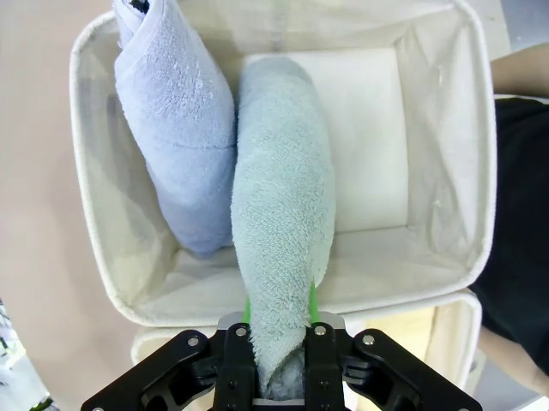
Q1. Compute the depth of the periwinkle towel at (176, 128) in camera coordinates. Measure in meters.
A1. It's roughly 0.175 m from the lens.

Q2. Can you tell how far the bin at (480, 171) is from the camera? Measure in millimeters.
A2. Close to 194 mm.

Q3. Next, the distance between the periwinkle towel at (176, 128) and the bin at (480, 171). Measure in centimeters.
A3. About 21.2 cm, straight-line.

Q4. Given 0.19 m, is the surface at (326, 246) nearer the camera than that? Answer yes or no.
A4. Yes.

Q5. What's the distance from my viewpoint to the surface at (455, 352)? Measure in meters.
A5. 0.241 m, roughly.

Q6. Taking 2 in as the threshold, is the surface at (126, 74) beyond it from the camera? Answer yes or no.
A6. Yes.

